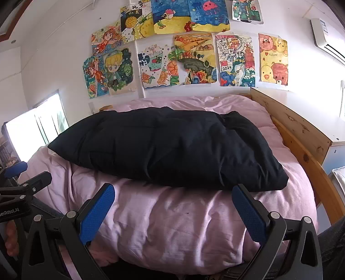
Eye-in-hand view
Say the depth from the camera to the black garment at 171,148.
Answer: 218 mm
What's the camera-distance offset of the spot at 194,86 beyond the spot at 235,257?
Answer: 747 mm
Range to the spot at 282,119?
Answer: 453 mm
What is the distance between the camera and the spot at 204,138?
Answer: 236 mm
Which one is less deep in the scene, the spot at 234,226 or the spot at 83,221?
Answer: the spot at 83,221
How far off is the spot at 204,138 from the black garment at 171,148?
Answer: 62 mm
